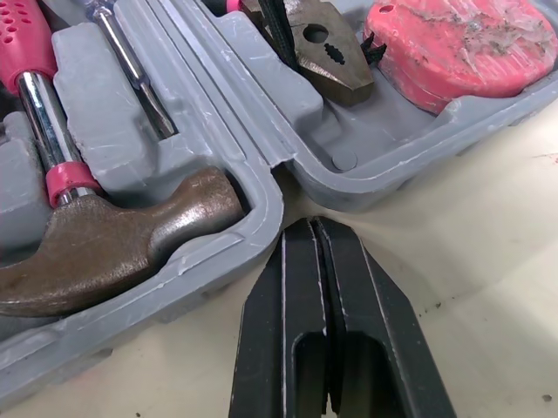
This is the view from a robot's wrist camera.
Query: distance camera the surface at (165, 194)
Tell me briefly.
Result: The distance between the lens and the surface at (165, 194) is 0.100 m.
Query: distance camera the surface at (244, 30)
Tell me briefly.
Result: The distance between the lens and the surface at (244, 30) is 0.113 m.
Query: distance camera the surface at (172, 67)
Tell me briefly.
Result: The distance between the lens and the surface at (172, 67) is 0.104 m.
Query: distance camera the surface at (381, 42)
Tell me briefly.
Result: The distance between the lens and the surface at (381, 42) is 0.116 m.
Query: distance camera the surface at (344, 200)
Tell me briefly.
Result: The distance between the lens and the surface at (344, 200) is 0.089 m.
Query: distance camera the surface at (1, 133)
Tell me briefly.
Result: The distance between the lens and the surface at (1, 133) is 0.102 m.
